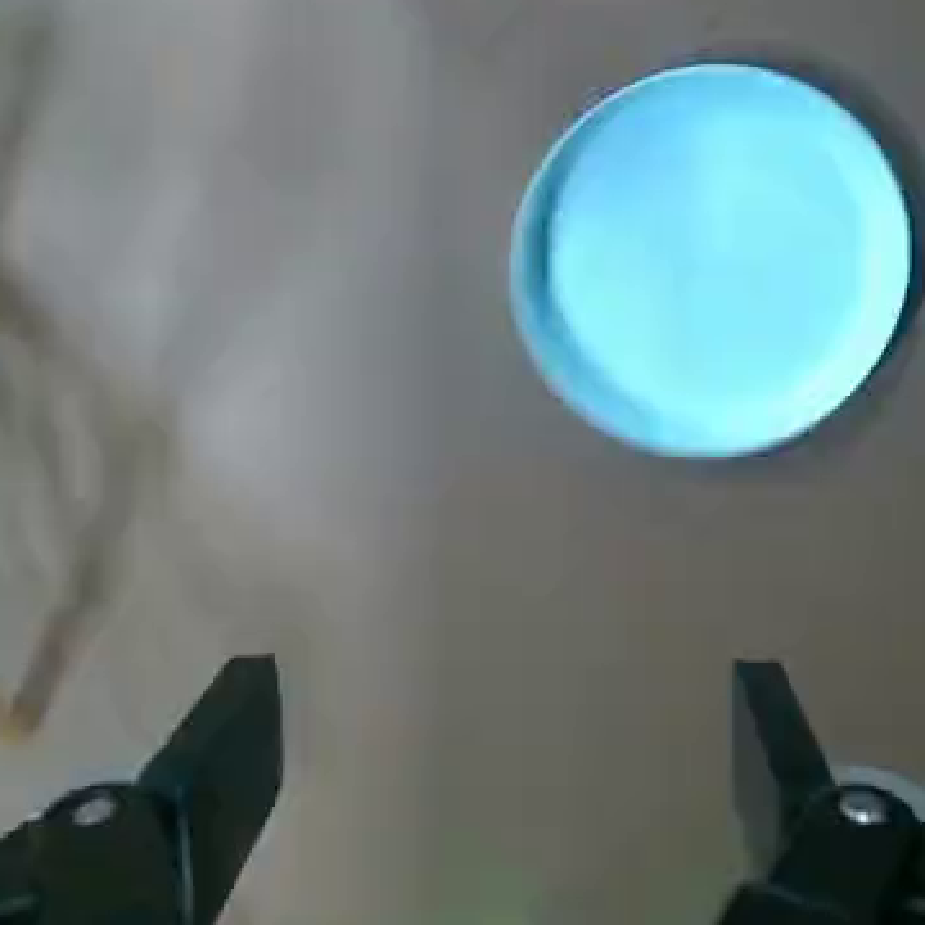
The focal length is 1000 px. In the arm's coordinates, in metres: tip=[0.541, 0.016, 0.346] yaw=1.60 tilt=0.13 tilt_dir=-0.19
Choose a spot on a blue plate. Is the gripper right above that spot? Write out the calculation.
Blue plate: pixel (713, 232)
Where the gripper would land: (569, 282)
Gap right in the picture: about 0.070 m
Gap up in the picture: about 0.024 m
Picture right, in the arm's axes = (cos(yaw), sin(yaw)) = (cos(1.60), sin(1.60)) = (-0.029, 1.000)
Picture up, in the arm's axes = (-sin(yaw), cos(yaw)) = (-1.000, -0.029)
Move = gap right * picture right + gap up * picture up = 0.070 * (-0.029, 1.000) + 0.024 * (-1.000, -0.029) = (-0.026, 0.069) m
New position = tip + move = (0.541, 0.016) + (-0.026, 0.069) = (0.515, 0.085) m
Distance to move = sqrt((-0.026)^2 + 0.069^2) = 0.074 m
Lined up (within 0.02 m)? 0.074 >= 0.02, so no
